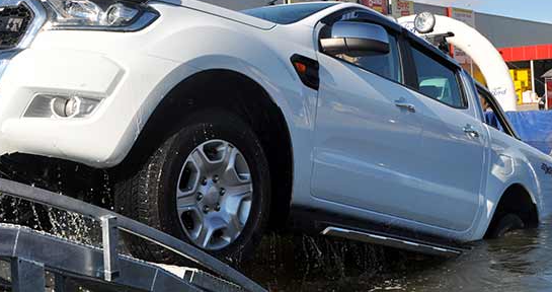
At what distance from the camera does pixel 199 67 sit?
2.92 meters

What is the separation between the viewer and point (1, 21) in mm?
2904

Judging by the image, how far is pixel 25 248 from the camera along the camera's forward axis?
2.09 meters

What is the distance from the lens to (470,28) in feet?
50.6

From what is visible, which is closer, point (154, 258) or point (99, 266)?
point (99, 266)

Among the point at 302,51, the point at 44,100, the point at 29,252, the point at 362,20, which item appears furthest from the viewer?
the point at 362,20

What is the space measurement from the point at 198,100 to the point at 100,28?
50 centimetres

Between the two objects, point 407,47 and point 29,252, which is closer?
point 29,252

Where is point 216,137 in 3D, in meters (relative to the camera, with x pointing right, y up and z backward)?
(-0.25, 0.04, -3.00)

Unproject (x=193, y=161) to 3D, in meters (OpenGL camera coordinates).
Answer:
(-0.33, -0.06, -2.94)

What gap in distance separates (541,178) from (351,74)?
271cm

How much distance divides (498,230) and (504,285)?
1.00m

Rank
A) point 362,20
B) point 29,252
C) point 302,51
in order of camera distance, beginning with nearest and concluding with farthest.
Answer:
point 29,252
point 302,51
point 362,20

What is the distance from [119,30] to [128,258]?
2.98ft

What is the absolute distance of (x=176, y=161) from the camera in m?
2.84

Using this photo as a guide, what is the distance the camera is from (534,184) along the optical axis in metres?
5.65

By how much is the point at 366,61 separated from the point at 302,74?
0.69 metres

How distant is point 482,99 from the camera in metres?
6.02

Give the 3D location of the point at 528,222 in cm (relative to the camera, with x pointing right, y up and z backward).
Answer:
(198, -60, -574)

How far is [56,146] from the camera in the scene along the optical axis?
2.71m

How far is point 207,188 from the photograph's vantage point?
118 inches

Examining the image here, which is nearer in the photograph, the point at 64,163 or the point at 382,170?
the point at 64,163

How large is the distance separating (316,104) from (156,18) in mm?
949
